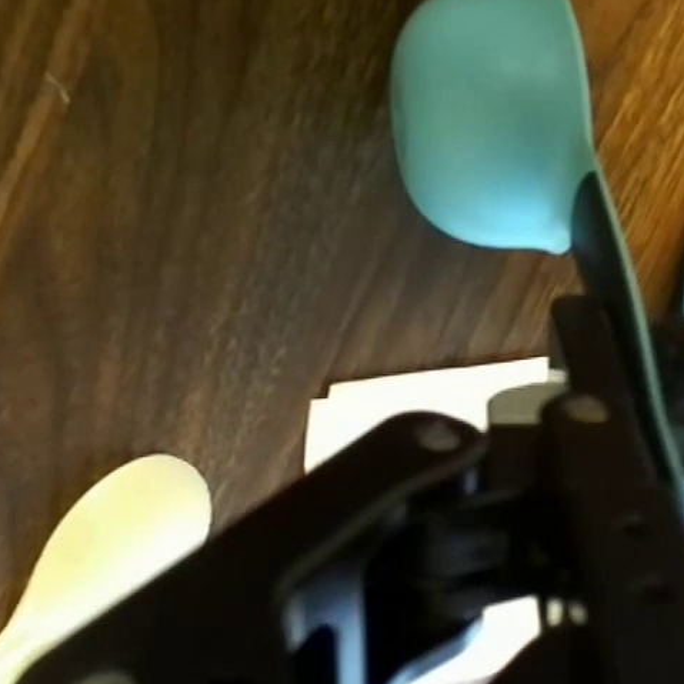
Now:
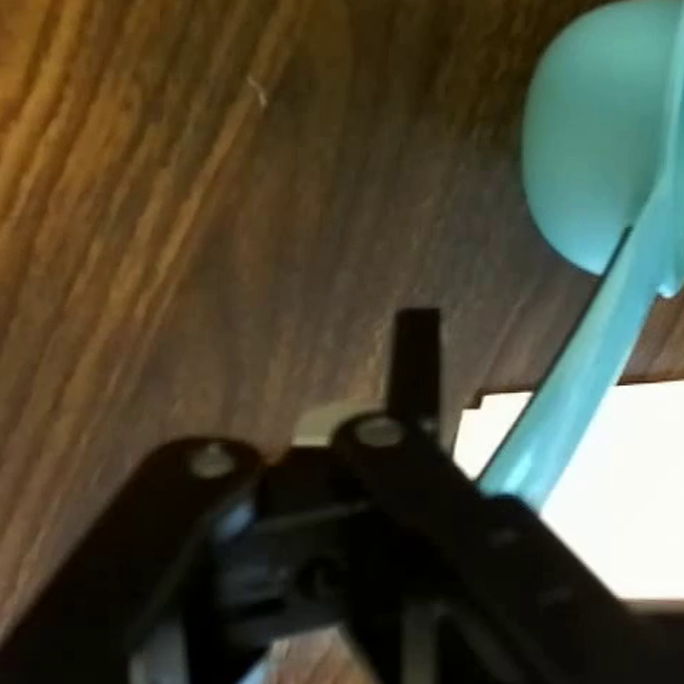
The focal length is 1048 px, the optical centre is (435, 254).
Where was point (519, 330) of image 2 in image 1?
[362, 316]
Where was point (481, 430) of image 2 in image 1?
[332, 419]
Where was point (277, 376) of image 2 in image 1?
[110, 377]
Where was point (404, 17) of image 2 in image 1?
[209, 8]
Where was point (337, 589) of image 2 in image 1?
on the gripper
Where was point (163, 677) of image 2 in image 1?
on the gripper
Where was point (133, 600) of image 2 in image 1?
on the gripper
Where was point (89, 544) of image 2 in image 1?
on the gripper
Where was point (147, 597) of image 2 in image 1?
on the gripper
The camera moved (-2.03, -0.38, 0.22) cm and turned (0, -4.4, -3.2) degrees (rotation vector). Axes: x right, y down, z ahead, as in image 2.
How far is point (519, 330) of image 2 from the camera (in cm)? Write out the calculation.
In image 1: (362, 316)
Lens distortion: small
With the camera's turn undone = (362, 316) rotated by (0, 4.4, 3.2) degrees = (439, 314)
Disparity in x = 439 - 519 = -80 px
Pixels from centre = 439 - 435 = 4 px
Depth = (focal length * move right - pixels from centre * move ahead) / disparity = (1048 * (-2.03) - 4 * 0.22) / (-80) = (-2127.44 - 0.88) / (-80) = -2128.32 / (-80) = 26.6 cm
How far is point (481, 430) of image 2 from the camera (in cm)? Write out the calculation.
In image 1: (332, 419)
Lens distortion: small
With the camera's turn undone = (332, 419) rotated by (0, 4.4, 3.2) degrees = (404, 414)
Disparity in x = 404 - 481 = -77 px
Pixels from centre = 404 - 435 = -31 px
Depth = (focal length * move right - pixels from centre * move ahead) / disparity = (1048 * (-2.03) - (-31) * 0.22) / (-77) = (-2127.44 - (-6.82)) / (-77) = -2120.62 / (-77) = 27.5 cm
